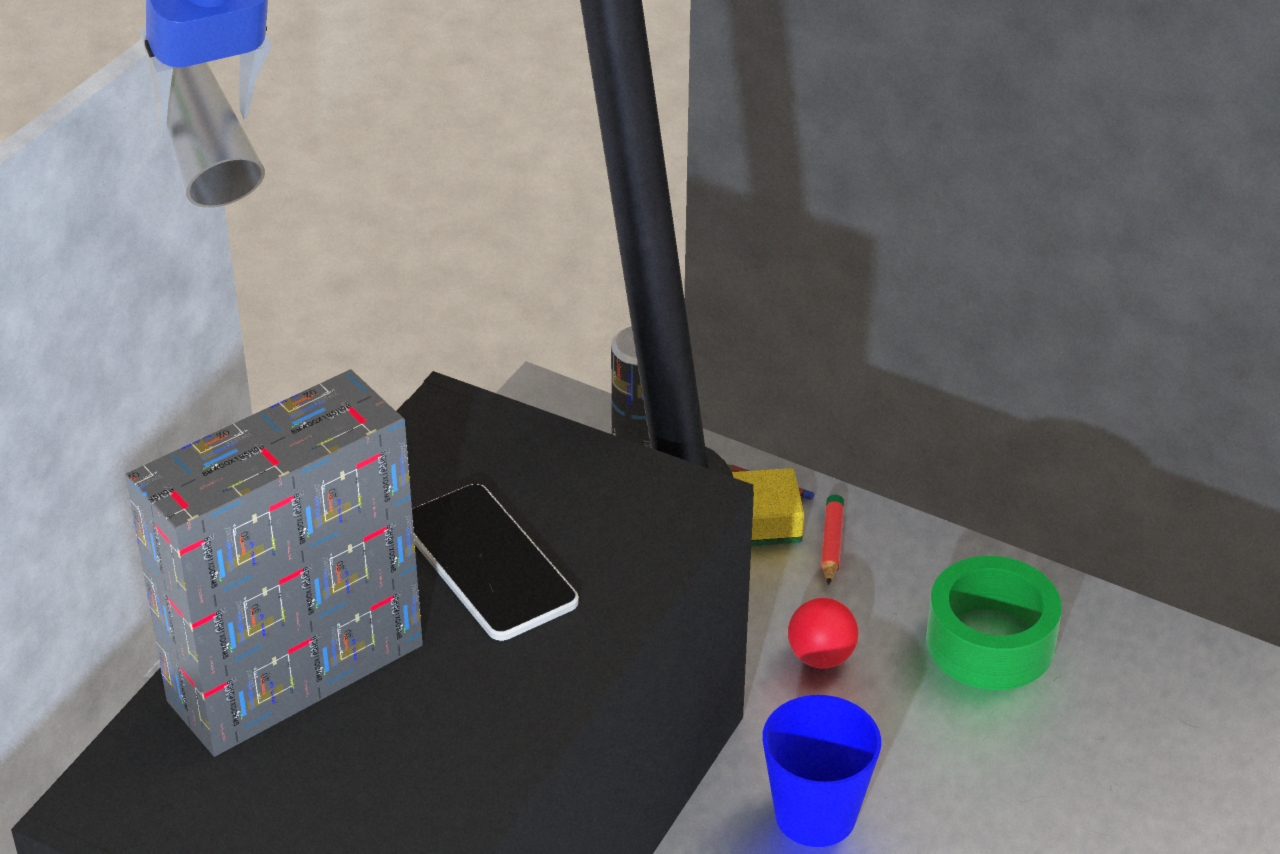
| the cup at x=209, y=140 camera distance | 194 cm. |
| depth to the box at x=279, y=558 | 152 cm. |
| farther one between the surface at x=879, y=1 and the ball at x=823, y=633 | The surface at x=879, y=1. |
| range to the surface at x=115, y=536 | 240 cm. |
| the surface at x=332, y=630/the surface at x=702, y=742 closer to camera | The surface at x=332, y=630. |
